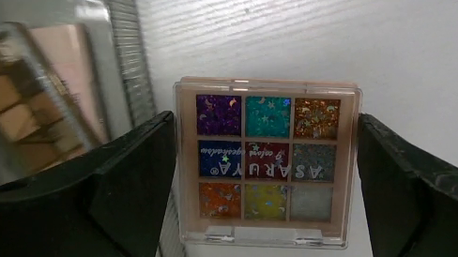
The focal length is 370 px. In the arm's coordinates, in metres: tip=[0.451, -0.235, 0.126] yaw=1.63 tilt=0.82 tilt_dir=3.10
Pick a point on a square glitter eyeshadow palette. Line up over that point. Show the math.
Square glitter eyeshadow palette: at (267, 161)
Going straight down, the gripper lands at: (266, 121)
Offset right in the picture: about 0.000 m
Offset up in the picture: about -0.015 m
Picture right, in the arm's axes = (cos(yaw), sin(yaw)) = (cos(1.63), sin(1.63)) = (-0.059, 0.998)
Picture up, in the arm's axes = (-sin(yaw), cos(yaw)) = (-0.998, -0.059)
Move = offset right * picture right + offset up * picture up = 0.000 * (-0.059, 0.998) + (-0.015) * (-0.998, -0.059) = (0.015, 0.001) m
Goal = tip + move = (0.451, -0.235) + (0.015, 0.001) = (0.466, -0.234) m
Length of the move = sqrt(0.015^2 + 0.001^2) = 0.015 m
Lined up before moving (within 0.02 m)? 0.015 < 0.02, so yes
